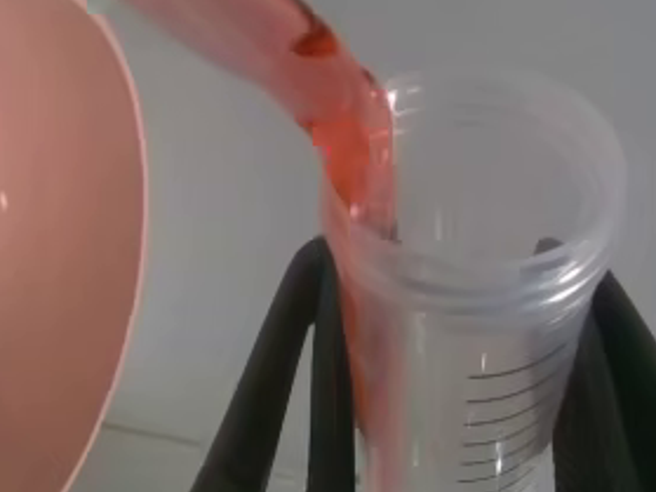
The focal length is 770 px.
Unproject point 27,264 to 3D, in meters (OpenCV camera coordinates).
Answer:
(-0.092, 0.006, 0.242)

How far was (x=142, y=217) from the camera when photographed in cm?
24.3

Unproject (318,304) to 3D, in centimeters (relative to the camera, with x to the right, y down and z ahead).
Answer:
(-0.1, 0.9, 11.0)

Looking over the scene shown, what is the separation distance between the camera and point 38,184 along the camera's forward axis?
23.8 centimetres

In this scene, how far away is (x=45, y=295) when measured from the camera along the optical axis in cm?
24.4

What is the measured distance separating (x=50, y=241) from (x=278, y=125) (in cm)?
9.7

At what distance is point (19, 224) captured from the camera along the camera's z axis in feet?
0.786

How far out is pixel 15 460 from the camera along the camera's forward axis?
0.219 meters

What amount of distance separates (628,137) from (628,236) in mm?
41

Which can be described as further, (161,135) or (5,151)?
(161,135)

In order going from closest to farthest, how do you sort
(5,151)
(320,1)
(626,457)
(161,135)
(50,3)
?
1. (626,457)
2. (50,3)
3. (5,151)
4. (320,1)
5. (161,135)

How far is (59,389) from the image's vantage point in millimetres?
237

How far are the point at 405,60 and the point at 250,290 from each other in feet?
0.409

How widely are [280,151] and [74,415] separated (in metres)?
0.126

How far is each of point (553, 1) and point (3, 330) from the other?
0.205m

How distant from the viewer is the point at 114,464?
0.401 m

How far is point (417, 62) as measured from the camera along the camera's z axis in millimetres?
273

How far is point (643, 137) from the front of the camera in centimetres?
27.1

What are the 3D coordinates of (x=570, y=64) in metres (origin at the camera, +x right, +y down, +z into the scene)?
(0.084, -0.063, 0.263)

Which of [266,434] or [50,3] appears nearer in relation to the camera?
[266,434]

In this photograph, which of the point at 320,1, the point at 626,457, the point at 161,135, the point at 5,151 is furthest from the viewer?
the point at 161,135

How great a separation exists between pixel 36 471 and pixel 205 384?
15.7cm

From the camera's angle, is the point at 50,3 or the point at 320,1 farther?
the point at 320,1
